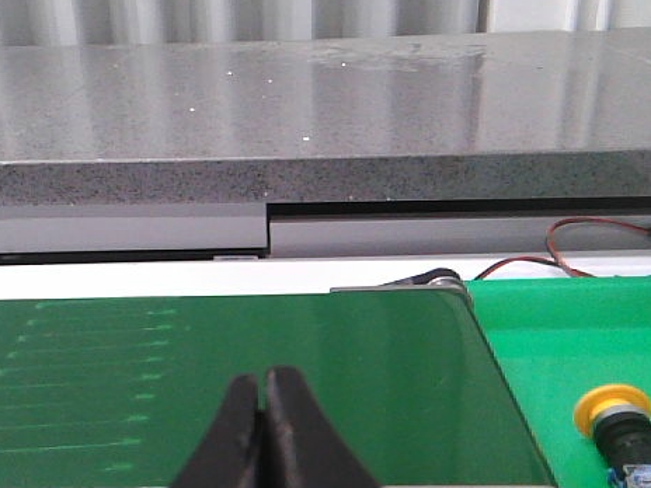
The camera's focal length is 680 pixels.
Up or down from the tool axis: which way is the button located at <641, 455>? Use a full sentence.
In the gripper's own frame, pointing straight at the button located at <641, 455> requires the gripper to move down.

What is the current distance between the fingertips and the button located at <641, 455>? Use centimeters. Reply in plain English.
Straight-line range from the fingertips to the button located at <641, 455>: 23.6 centimeters.

